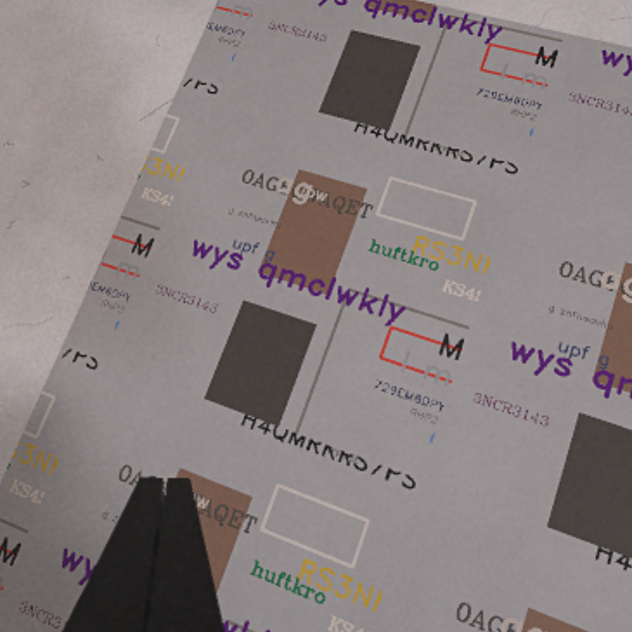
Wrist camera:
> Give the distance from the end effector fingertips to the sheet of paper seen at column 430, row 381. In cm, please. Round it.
About 8 cm.
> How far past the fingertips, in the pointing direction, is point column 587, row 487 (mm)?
About 21 mm.
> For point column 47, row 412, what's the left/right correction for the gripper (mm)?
37 mm to the left.
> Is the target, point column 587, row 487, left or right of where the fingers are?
Right.
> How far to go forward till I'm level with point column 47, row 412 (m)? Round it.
About 0.05 m.
